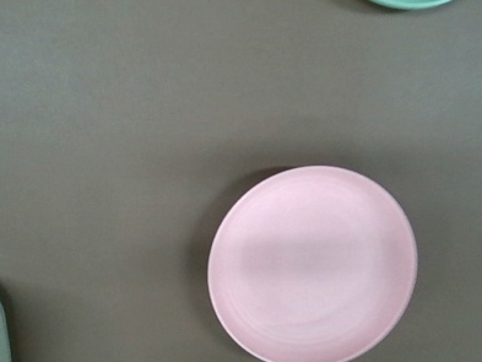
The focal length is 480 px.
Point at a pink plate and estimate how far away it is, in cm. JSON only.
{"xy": [313, 265], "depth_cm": 46.3}
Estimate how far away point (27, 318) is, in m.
0.437
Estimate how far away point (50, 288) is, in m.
0.434
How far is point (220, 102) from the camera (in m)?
0.419
